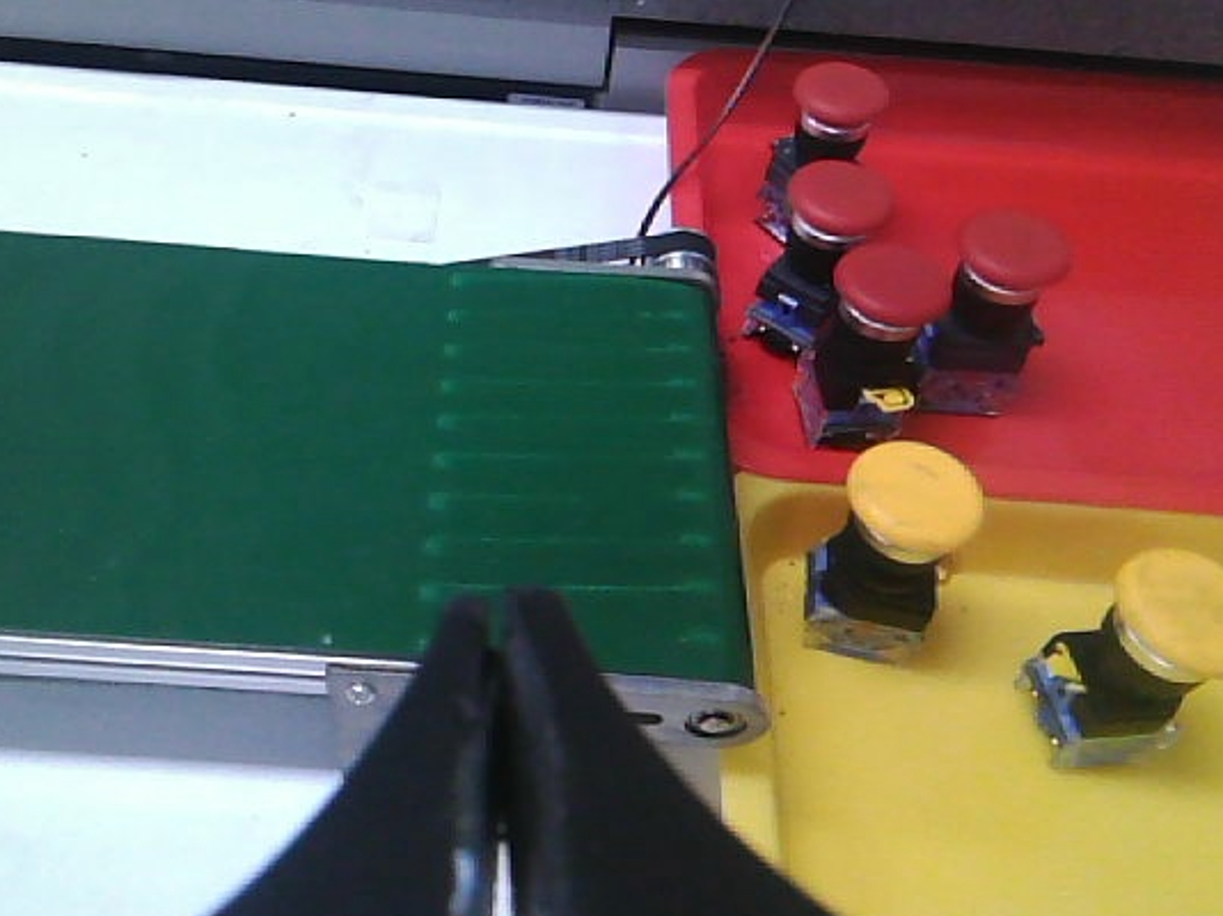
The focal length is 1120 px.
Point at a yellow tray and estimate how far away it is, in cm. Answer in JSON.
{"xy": [903, 791], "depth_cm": 34.5}
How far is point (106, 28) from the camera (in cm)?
56.0
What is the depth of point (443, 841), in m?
0.071
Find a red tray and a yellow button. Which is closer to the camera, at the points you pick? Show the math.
Red tray: pixel (1118, 422), depth ≈ 44.6 cm
Yellow button: pixel (914, 498), depth ≈ 32.2 cm
Compare the depths: 32.2 < 44.6
Closer to the camera: yellow button
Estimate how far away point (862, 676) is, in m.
0.369
